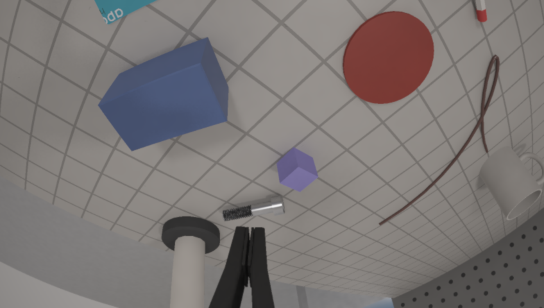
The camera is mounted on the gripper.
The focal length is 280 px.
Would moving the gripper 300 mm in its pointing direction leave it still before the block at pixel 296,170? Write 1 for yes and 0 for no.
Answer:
0
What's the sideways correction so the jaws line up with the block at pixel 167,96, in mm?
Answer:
Left 67 mm
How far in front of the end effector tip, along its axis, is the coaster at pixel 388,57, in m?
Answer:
0.169 m
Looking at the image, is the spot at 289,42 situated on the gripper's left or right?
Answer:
Right
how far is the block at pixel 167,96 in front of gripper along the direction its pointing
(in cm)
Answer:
9.6 cm
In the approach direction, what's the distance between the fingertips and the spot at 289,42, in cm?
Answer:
15.9 cm
